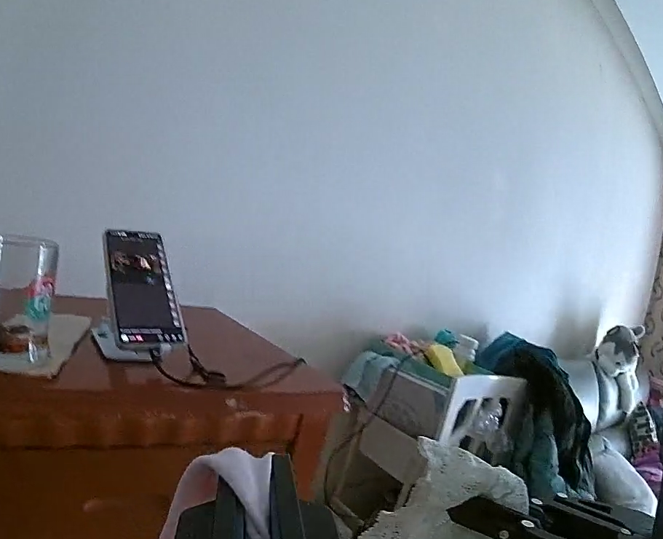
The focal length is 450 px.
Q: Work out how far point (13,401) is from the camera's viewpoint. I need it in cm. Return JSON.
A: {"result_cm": 28.3}
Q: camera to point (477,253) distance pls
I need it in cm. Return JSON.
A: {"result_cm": 125.1}
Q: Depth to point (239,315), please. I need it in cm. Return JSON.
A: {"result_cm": 84.1}
